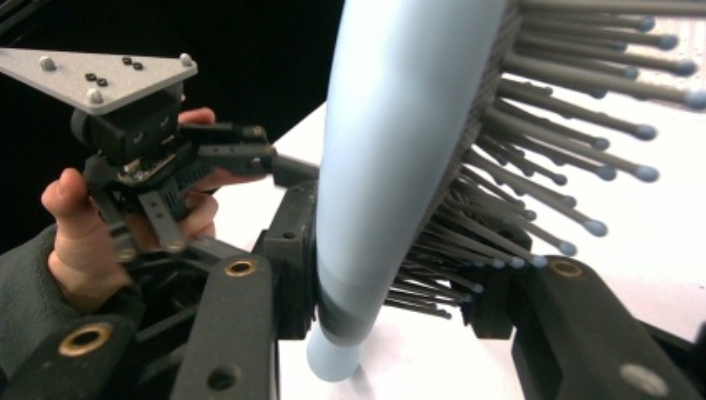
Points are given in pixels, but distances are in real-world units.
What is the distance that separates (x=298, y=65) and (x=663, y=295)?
1.10 metres

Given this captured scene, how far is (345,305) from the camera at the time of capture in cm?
8.1

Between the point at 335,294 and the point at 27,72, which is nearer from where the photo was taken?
the point at 335,294

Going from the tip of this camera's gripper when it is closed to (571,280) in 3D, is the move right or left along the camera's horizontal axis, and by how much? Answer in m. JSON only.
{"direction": "right", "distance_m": 0.034}

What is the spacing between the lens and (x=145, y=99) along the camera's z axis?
0.677 ft

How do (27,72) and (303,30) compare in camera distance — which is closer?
(27,72)

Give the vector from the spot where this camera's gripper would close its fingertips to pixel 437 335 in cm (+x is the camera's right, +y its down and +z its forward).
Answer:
(4.0, 7.0, 9.6)

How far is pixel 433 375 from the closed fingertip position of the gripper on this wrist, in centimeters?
12.3

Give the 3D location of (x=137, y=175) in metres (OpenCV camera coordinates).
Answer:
(-0.121, -0.014, 0.203)

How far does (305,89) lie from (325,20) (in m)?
0.21

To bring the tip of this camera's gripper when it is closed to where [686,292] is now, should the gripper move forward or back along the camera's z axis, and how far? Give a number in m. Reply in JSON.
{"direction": "forward", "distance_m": 0.051}

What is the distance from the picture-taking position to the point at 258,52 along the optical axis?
1.05 m

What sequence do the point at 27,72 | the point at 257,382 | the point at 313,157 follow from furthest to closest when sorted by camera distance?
1. the point at 313,157
2. the point at 27,72
3. the point at 257,382

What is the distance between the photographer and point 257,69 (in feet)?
3.52

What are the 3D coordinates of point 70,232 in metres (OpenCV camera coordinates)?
(-0.174, 0.020, 0.222)

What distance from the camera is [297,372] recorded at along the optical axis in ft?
0.78

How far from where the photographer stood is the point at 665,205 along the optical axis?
194mm

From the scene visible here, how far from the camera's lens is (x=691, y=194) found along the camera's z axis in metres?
0.19

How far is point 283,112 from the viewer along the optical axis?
1.16 m

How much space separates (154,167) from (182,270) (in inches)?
2.71

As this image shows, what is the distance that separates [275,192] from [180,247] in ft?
0.77

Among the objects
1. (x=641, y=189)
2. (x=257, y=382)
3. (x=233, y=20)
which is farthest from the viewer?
(x=233, y=20)

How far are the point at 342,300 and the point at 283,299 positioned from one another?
0.52 inches

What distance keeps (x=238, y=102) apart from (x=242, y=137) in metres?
0.93

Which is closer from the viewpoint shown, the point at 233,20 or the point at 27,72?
the point at 27,72

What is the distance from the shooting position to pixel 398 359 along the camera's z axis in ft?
0.69

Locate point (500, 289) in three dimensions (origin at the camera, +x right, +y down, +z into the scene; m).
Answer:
(0.034, 0.020, 0.082)
